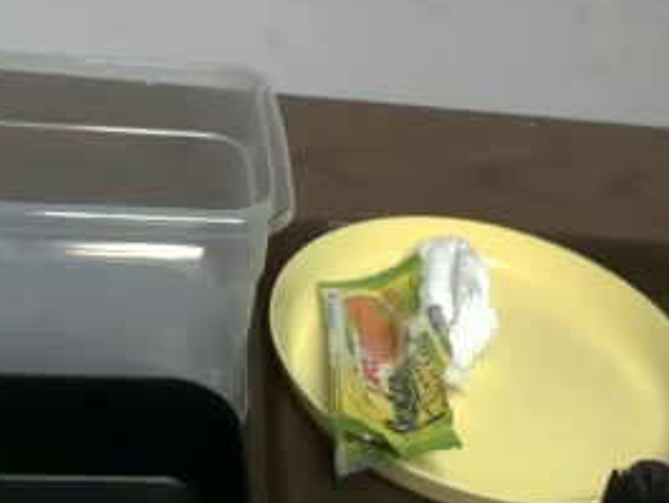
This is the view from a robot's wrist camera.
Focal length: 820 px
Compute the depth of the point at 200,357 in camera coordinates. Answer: The point at 200,357 sits about 323mm away.
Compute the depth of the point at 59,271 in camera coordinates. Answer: The point at 59,271 sits about 273mm away.
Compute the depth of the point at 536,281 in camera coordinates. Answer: The point at 536,281 sits about 427mm away.
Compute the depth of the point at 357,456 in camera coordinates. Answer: The point at 357,456 sits about 301mm away.
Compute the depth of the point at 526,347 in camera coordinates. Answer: The point at 526,347 sits about 393mm away.
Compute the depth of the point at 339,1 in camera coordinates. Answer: The point at 339,1 sits about 574mm away.
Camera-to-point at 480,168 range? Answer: I'd estimate 551mm.
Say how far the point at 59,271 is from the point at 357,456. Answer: My estimate is 125mm.
